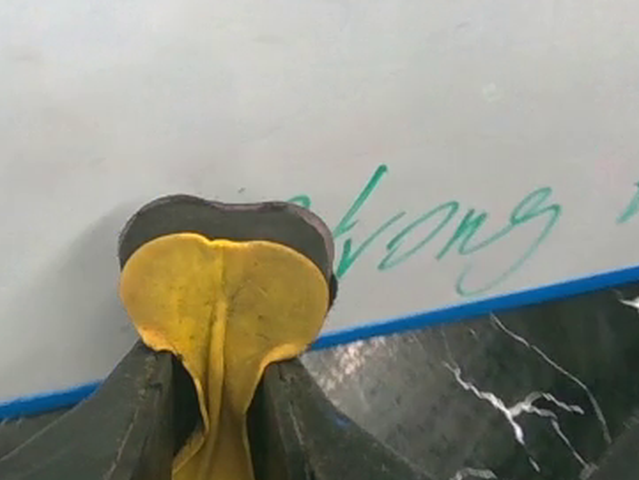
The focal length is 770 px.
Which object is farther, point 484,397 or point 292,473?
point 484,397

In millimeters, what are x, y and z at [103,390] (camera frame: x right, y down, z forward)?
(-32, 22, 110)

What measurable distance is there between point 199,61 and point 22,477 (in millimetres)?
74

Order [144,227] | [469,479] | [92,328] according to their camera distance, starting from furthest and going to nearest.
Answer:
[469,479], [92,328], [144,227]

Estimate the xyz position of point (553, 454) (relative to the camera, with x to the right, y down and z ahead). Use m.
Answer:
(0.066, 0.062, 0.226)

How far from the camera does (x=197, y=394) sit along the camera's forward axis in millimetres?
129

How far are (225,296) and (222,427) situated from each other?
0.079ft

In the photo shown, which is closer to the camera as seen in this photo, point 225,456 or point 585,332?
point 225,456

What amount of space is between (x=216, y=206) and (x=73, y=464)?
0.057 meters

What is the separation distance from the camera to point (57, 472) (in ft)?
0.259

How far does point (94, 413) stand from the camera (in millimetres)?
99

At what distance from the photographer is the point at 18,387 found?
0.518ft

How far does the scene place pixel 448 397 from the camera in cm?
21.8

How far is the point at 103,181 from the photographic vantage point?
0.429ft

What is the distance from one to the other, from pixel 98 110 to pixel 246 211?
0.097 ft

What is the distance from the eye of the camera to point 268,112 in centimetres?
13.7

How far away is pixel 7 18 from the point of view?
10.9cm

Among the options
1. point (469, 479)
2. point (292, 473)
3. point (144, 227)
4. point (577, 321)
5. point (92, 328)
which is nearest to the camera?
point (292, 473)

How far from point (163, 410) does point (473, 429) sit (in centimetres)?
13.0

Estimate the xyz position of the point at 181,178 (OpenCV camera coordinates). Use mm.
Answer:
(-25, -11, 136)

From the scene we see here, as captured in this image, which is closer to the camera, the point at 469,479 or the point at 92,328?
the point at 92,328

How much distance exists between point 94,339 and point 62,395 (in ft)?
0.071

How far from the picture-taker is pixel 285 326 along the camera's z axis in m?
0.127
